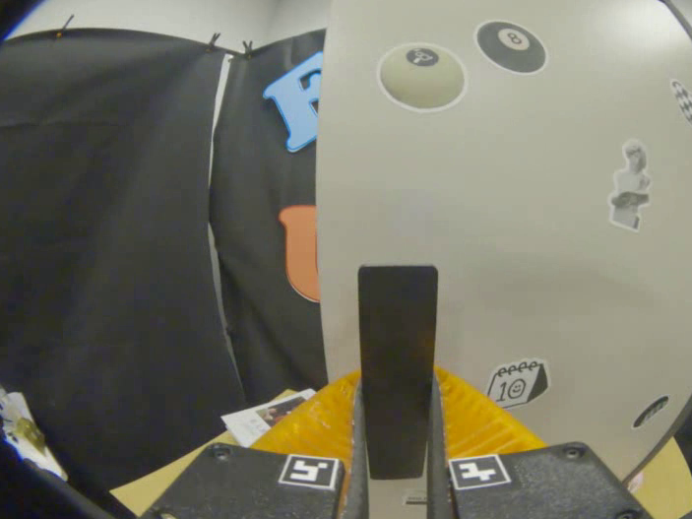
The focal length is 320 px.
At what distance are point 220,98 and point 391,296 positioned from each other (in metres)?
1.08

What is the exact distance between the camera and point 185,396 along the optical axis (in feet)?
2.74

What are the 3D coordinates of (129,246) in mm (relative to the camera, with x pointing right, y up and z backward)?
(-603, 38, -743)

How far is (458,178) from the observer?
16.5 cm

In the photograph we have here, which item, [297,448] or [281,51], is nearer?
[297,448]

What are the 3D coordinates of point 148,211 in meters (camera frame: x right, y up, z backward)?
(-0.565, 0.150, -0.779)

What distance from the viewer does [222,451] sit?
0.07 meters

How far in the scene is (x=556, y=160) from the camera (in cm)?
15.6

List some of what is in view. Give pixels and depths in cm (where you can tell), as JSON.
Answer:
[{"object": "door", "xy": [525, 215], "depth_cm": 16.4}, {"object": "dark handle", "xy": [396, 363], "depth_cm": 13.6}, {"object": "counter", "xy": [145, 491]}]

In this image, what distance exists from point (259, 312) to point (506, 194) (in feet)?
2.83

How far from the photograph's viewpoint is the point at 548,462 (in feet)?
0.19

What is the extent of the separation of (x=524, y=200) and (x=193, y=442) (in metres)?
1.17

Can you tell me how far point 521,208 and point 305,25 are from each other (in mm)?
1718

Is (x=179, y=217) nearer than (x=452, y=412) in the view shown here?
No

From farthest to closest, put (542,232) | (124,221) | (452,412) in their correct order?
(124,221)
(542,232)
(452,412)

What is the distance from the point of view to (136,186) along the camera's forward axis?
74.2 centimetres

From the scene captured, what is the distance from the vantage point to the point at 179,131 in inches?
31.97

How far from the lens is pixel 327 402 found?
0.402ft
